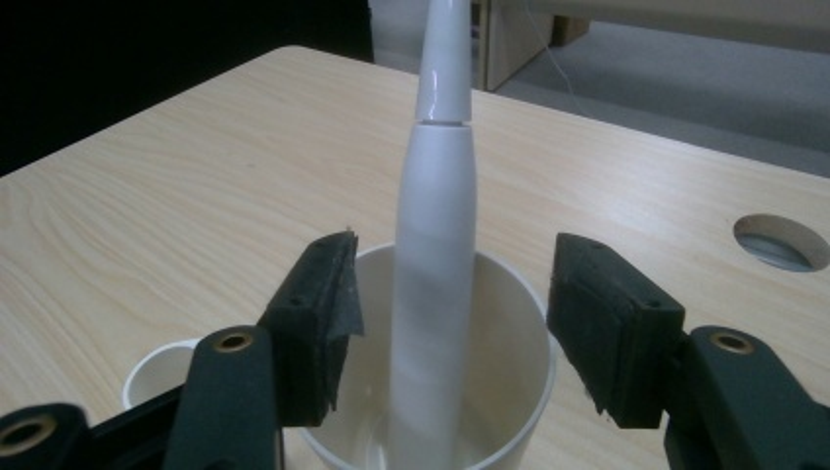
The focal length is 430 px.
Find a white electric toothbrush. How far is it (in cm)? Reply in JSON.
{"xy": [437, 200], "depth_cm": 11.4}
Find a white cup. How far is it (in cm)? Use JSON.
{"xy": [511, 361], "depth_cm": 14.6}
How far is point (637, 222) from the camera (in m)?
0.28
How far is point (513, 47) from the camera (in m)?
1.77
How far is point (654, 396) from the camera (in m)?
0.07
